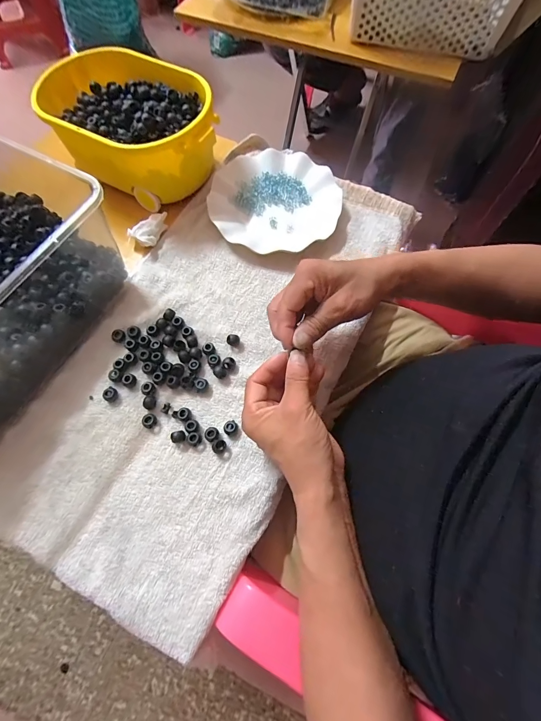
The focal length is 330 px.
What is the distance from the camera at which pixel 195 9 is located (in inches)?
26.62

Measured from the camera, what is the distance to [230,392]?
377 mm

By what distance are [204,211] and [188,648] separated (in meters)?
0.502

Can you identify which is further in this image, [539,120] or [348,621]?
[539,120]

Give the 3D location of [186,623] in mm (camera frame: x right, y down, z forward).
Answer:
(-76, 238, 295)

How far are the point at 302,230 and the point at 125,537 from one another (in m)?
0.425

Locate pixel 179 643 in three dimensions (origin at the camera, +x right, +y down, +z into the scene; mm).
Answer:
(-81, 253, 291)

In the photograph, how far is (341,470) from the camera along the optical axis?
0.966 feet

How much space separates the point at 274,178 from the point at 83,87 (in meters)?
0.294

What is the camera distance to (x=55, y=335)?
0.351m

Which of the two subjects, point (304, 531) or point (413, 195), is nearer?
point (304, 531)

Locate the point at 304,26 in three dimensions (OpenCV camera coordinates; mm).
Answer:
(69, -675, 658)

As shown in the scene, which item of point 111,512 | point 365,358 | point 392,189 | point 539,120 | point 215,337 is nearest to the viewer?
point 111,512

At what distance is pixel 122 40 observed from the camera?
46.33 inches

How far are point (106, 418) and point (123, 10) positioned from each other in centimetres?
148.6

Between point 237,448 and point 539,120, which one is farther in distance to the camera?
point 539,120

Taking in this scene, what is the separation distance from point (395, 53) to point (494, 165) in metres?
0.623

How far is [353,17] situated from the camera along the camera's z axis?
0.608 metres

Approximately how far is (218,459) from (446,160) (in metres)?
1.215

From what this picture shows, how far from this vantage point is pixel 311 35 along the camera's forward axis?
655 millimetres

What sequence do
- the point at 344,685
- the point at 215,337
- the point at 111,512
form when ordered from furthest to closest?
the point at 215,337, the point at 111,512, the point at 344,685

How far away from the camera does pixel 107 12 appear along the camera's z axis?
111.2 cm

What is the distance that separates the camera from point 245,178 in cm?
47.8
